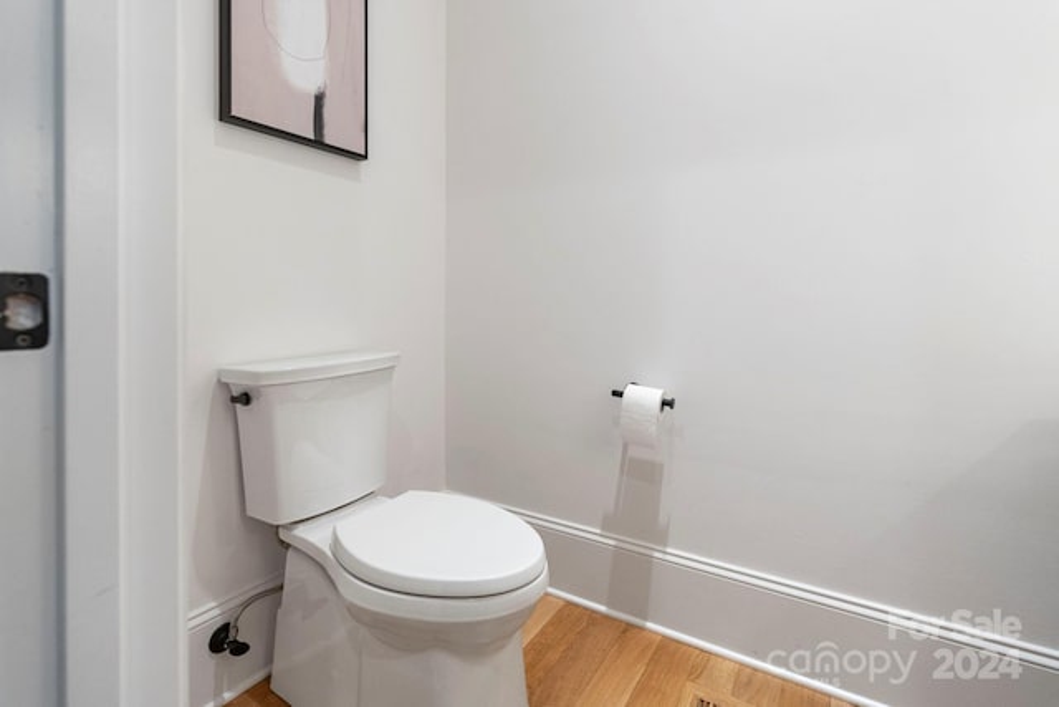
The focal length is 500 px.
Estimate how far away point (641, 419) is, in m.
1.370
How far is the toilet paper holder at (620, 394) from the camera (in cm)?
140.0
